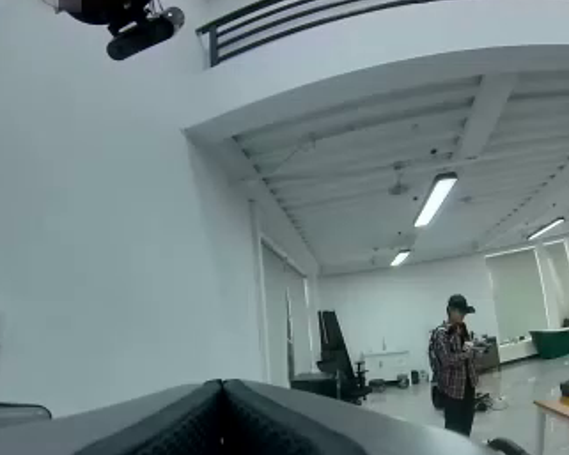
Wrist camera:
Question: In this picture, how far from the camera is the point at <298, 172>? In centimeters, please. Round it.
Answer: 246 centimeters

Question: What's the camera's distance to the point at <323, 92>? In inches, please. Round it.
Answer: 53 inches

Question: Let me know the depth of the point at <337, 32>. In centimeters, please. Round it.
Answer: 134 centimeters

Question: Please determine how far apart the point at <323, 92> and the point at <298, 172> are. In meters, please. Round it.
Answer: 1.13 meters

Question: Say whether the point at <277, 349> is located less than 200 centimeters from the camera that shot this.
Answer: no

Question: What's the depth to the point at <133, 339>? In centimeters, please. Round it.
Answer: 79 centimeters

